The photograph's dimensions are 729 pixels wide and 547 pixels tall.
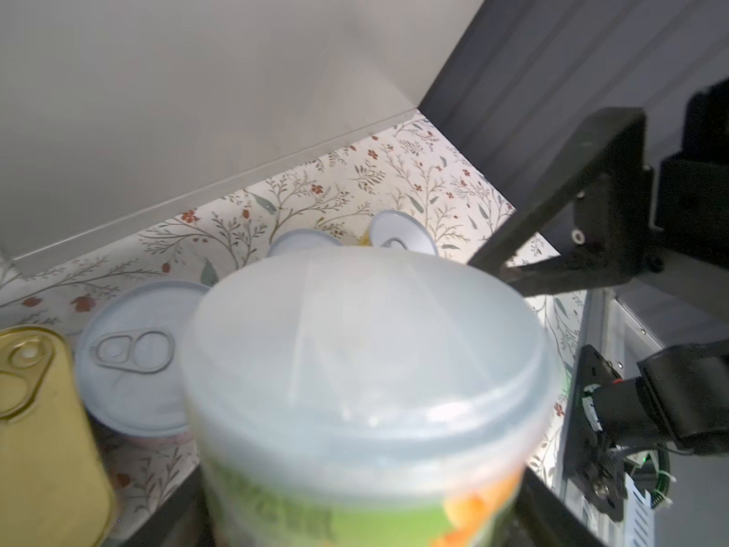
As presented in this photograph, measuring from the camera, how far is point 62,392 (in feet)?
0.451

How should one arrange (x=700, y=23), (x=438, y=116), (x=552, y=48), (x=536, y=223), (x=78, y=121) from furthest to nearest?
(x=438, y=116) → (x=552, y=48) → (x=700, y=23) → (x=78, y=121) → (x=536, y=223)

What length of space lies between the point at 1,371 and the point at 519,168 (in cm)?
68.2

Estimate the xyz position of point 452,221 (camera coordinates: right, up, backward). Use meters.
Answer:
(0.127, 0.071, -0.448)

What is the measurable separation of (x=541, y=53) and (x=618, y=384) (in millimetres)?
468

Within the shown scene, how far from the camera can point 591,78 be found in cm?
47.5

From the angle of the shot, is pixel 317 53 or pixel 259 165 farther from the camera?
pixel 259 165

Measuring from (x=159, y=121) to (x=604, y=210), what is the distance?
0.232 m

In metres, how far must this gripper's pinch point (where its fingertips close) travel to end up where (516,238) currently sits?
0.086

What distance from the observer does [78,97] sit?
0.142 metres

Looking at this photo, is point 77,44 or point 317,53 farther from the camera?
point 317,53

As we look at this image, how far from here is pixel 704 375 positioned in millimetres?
283

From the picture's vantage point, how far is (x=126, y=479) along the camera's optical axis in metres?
0.168

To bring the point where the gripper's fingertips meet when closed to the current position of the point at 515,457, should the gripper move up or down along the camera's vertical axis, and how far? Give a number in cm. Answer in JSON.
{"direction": "up", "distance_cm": 2.4}

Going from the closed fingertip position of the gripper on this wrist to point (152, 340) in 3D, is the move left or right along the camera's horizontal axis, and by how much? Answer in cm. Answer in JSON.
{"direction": "left", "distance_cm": 10.5}

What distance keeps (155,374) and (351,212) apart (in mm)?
254

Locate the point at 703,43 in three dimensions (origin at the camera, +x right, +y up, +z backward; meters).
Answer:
(0.434, 0.276, -0.401)

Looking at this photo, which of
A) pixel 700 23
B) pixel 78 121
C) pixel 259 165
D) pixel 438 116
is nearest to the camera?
pixel 78 121

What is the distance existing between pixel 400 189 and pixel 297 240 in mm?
240

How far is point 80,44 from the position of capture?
129mm

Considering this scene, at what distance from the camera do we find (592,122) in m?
0.114

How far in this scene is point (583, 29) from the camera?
0.456 metres

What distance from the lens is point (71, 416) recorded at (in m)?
0.135

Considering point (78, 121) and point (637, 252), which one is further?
point (78, 121)

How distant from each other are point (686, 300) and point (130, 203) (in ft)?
0.992

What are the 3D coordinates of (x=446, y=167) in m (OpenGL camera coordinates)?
(0.137, 0.166, -0.518)

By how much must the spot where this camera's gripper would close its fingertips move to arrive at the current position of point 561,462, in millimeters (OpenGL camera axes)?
(206, -132, -228)
